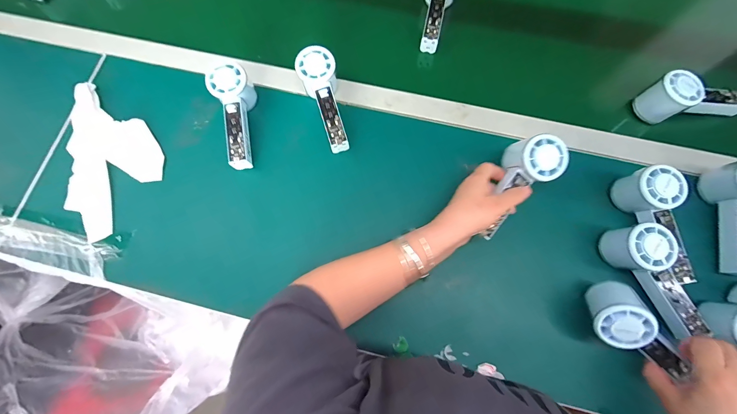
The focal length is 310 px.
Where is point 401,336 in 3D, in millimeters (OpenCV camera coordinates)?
(43, 171, 415)

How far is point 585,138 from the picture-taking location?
0.487 metres

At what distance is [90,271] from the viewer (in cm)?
43.9

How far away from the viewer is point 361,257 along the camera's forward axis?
36.6cm

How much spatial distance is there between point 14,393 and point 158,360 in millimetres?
289

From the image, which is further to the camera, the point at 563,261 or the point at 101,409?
the point at 101,409

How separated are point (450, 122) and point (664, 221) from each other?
30.8 cm

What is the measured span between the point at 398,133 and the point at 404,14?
22.7 cm

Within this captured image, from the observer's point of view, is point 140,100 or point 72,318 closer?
point 140,100

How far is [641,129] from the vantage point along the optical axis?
20.05 inches

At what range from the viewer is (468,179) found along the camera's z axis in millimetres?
405

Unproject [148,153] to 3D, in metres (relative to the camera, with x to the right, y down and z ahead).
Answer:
(-0.341, -0.083, 0.486)

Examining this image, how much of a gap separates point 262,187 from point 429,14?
398 mm

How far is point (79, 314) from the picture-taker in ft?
2.130

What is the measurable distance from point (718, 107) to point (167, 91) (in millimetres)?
866

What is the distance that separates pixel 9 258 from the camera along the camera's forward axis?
1.476 ft

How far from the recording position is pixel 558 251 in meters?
0.458

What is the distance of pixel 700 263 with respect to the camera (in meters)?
0.454

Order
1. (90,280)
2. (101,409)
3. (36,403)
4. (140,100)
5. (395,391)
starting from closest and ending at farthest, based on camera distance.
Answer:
(395,391)
(90,280)
(140,100)
(36,403)
(101,409)

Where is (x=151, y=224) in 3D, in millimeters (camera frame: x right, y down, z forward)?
(-321, 26, 464)

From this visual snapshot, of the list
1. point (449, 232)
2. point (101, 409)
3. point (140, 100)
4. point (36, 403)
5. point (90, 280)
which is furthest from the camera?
point (101, 409)

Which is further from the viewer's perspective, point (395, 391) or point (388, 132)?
point (388, 132)

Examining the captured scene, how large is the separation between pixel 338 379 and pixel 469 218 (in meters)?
0.222
